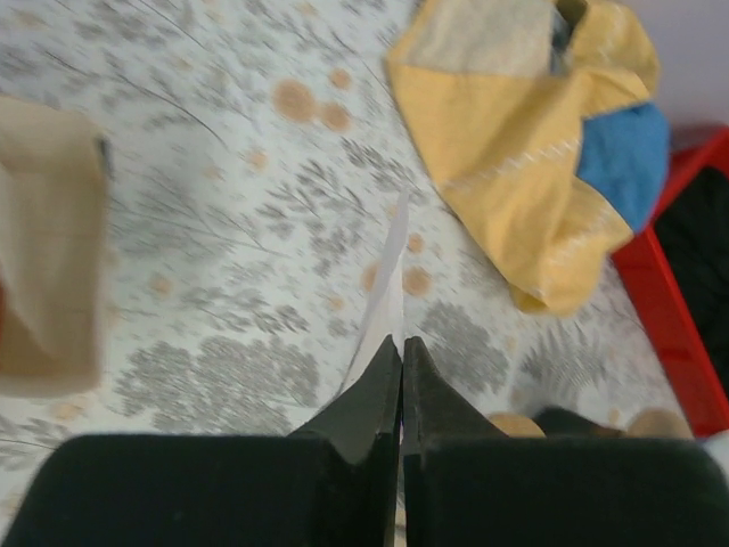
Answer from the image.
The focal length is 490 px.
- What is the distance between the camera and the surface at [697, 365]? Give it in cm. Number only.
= 60.5
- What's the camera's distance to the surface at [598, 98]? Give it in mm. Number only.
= 492
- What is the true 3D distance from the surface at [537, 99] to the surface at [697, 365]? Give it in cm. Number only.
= 41.9
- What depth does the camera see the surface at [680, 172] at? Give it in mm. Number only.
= 606
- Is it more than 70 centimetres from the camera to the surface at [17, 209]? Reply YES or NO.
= NO
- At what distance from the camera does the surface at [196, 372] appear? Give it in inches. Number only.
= 15.5
